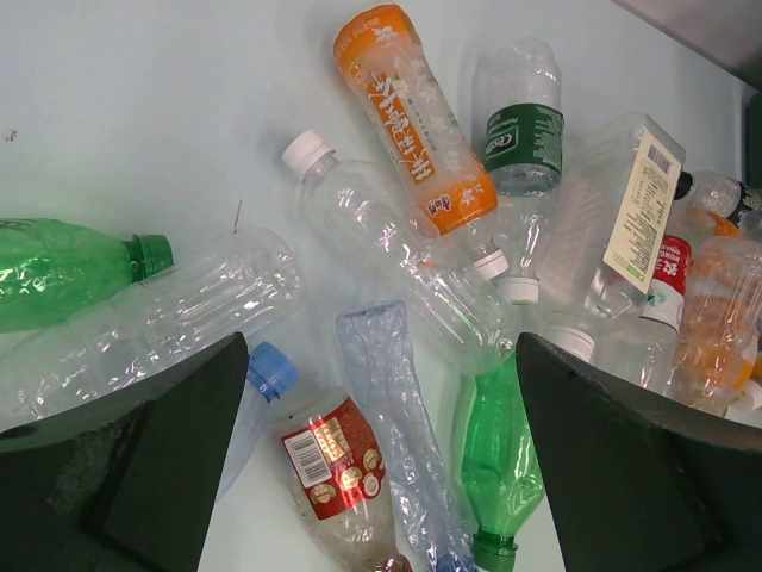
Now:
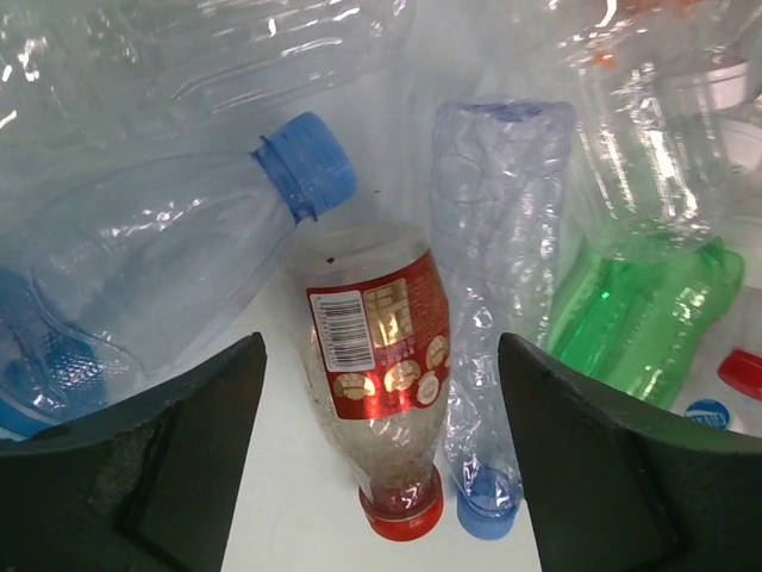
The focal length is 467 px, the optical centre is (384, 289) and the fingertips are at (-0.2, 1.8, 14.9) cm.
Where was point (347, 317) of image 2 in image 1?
[308, 448]
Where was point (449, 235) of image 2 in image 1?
[361, 387]
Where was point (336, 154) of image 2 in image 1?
[282, 359]
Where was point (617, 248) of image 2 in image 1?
[476, 366]
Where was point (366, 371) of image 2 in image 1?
[327, 480]
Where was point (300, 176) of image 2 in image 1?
[266, 376]
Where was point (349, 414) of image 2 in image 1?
[324, 514]
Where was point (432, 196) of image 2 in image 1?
[347, 367]
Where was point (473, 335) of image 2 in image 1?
[393, 444]
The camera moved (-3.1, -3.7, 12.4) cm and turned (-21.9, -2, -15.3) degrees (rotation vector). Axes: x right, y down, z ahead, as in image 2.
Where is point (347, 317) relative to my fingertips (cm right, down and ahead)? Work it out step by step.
In image 1: (308, 448)
Lens distortion: small
Corrected for the turn = (308, 448) rotated by (21.9, 2, 15.3) degrees = (314, 243)
Shift in y = 243 - 317 = -74 px
Pixels from centre = 243 - 289 = -46 px
Depth = (focal length * move down - pixels from centre * move ahead) / shift = (467 * (-3.7) - (-46) * 12.4) / (-74) = (-1727.9 - (-570.4)) / (-74) = -1157.5 / (-74) = 15.6 cm
Right of the camera = (x - centre x) * depth / focal length = (347 - 384) * 15.6 / 467 = -1.2 cm
Down from the camera = (y - centre y) * depth / focal length = (317 - 289) * 15.6 / 467 = 0.9 cm
From the fingertips = (right, down, depth) - fingertips = (-1.2, 0.9, 15.6) - (-0.2, 1.8, 14.9) = (-1.0, -0.9, 0.7) cm
If I closed now, would that point be between the fingertips? maybe
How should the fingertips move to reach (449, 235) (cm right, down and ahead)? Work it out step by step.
In image 1: (361, 387)
Lens distortion: small
Corrected for the turn = (361, 387) rotated by (21.9, 2, 15.3) degrees = (376, 201)
Shift in x = 376 - 449 = -73 px
Pixels from centre = 376 - 384 = -8 px
Depth = (focal length * move right - pixels from centre * move ahead) / shift = (467 * (-3.1) - (-8) * 12.4) / (-73) = (-1447.7 - (-99.2)) / (-73) = -1348.5 / (-73) = 18.5 cm
Right of the camera = (x - centre x) * depth / focal length = (449 - 384) * 18.5 / 467 = 2.6 cm
Down from the camera = (y - centre y) * depth / focal length = (235 - 289) * 18.5 / 467 = -2.1 cm
From the fingertips = (right, down, depth) - fingertips = (2.6, -2.1, 18.5) - (-0.2, 1.8, 14.9) = (2.8, -3.9, 3.6) cm
If I closed now, would that point be between the fingertips? no
